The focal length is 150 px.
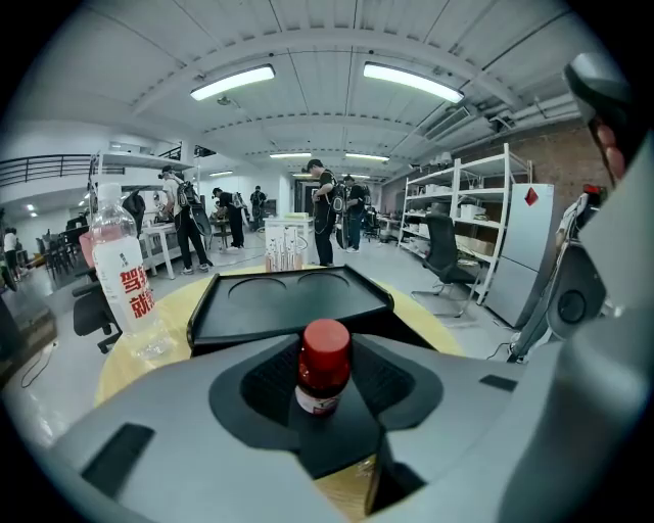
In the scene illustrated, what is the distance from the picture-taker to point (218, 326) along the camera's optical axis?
5.34 inches

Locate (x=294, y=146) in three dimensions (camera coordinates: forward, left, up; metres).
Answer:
(3.890, 0.943, 3.373)

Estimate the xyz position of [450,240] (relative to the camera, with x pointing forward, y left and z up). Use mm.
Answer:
(1139, -1084, 177)

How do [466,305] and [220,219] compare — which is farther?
[220,219]

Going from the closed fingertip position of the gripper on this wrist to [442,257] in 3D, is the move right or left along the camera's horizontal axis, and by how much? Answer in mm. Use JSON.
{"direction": "right", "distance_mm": 1146}

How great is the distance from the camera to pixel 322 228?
1.977m

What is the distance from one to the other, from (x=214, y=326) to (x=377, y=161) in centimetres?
563.2

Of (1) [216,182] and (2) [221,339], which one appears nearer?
(2) [221,339]

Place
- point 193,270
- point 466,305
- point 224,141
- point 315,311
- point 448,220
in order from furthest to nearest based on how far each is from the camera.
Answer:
1. point 224,141
2. point 193,270
3. point 466,305
4. point 448,220
5. point 315,311

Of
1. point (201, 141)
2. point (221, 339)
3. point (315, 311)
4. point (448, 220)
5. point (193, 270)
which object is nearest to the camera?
point (221, 339)

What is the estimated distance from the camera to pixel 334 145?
378.7 centimetres

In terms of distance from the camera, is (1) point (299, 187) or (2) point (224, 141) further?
(1) point (299, 187)

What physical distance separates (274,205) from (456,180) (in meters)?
4.649

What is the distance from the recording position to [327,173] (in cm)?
174.5

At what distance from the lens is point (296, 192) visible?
484.3 cm

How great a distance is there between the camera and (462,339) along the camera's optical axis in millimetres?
1049

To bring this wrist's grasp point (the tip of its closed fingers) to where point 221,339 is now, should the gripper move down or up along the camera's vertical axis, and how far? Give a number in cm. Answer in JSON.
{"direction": "down", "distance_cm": 2.3}

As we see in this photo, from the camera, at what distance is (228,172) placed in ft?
14.169

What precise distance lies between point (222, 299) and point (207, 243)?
3.951 m

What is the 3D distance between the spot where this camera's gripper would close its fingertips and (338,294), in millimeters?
111

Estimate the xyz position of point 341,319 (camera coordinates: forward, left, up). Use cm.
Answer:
(17.2, -1.7, -6.8)

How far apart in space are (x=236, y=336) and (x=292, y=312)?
0.223 feet

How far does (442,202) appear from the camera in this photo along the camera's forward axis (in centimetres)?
283.6

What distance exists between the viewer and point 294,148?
4.029 m

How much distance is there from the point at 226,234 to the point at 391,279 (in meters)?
3.441

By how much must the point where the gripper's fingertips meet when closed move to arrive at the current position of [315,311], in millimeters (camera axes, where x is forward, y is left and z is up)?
(72, 22, -8)

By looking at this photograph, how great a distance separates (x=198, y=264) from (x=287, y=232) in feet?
8.928
